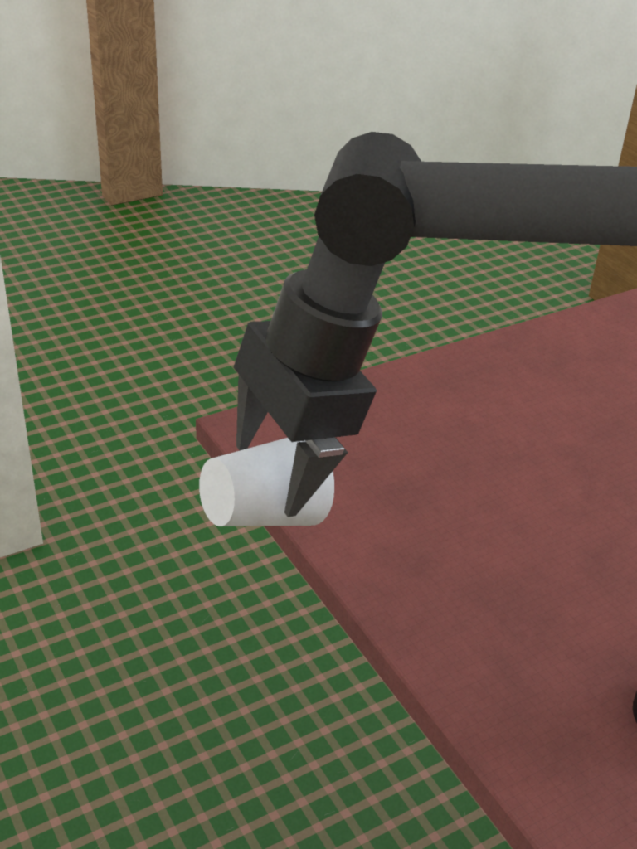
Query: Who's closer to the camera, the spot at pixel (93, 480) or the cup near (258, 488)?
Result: The cup near (258, 488), it seems.
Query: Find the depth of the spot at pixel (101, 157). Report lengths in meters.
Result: Depth: 3.526 m.
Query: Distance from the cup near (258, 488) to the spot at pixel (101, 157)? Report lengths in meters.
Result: Best guess: 2.989 m.
